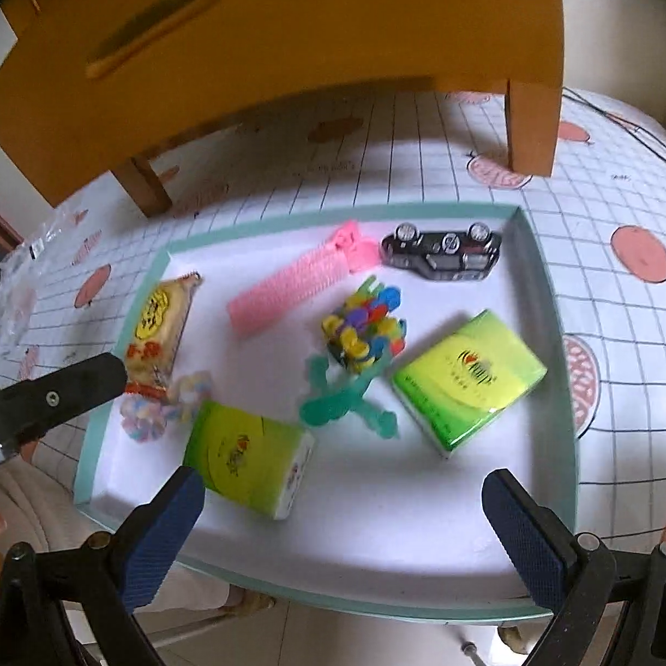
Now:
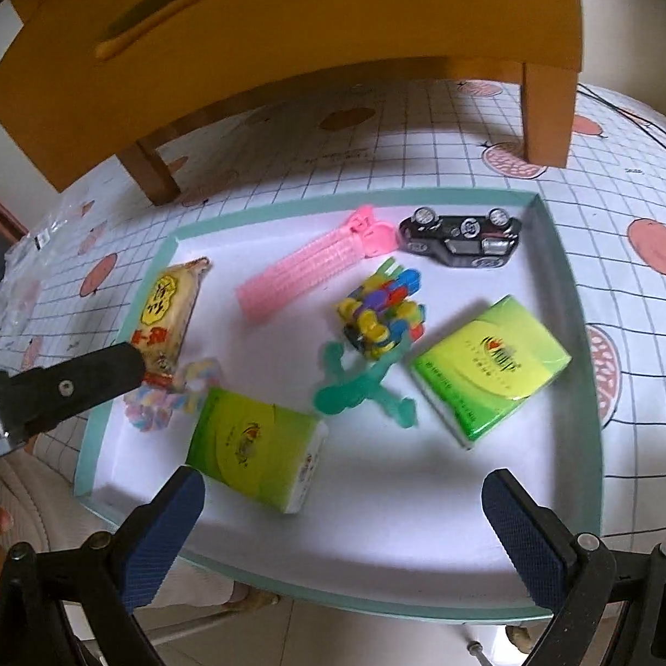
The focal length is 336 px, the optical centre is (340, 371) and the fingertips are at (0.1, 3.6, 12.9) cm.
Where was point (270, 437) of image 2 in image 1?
[259, 449]
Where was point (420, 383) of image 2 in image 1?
[400, 396]
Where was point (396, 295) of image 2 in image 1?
[376, 313]
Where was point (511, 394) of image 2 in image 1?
[487, 406]
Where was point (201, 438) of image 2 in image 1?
[194, 450]
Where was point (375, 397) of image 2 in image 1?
[357, 410]
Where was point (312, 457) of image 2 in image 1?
[298, 467]
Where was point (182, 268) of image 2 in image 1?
[174, 283]
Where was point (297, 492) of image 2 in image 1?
[285, 500]
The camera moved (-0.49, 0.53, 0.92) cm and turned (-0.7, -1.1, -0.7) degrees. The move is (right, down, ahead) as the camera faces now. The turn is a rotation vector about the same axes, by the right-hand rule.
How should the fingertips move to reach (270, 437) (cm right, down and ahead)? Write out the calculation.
In image 1: (259, 449)
Lens distortion: small
With the camera's turn undone = (259, 449) rotated by (0.7, 1.1, 0.7) degrees = (265, 443)
Disparity in y = 443 - 437 = 6 px, too small to triangulate
Depth by eye ≈ 15.3 cm
Right of the camera = (x - centre x) * depth / focal length = (270 - 340) * 15.3 / 336 = -3.2 cm
Down from the camera = (y - centre y) * depth / focal length = (437 - 371) * 15.3 / 336 = 3.0 cm
From the fingertips = (right, down, depth) - fingertips = (-3.2, 3.0, 15.3) - (0.1, 3.6, 12.9) = (-3.3, -0.6, 2.4) cm
Between the fingers? no
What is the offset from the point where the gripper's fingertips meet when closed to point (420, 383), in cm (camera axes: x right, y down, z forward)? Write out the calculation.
In image 1: (400, 396)
Lens distortion: too large to triangulate
Depth by eye ≈ 15.7 cm
Right of the camera ≈ 3.9 cm
Down from the camera ≈ 0.6 cm
From the fingertips = (right, down, depth) - fingertips = (3.9, 0.6, 15.7) - (0.1, 3.6, 12.9) = (3.8, -3.0, 2.8) cm
Between the fingers? no
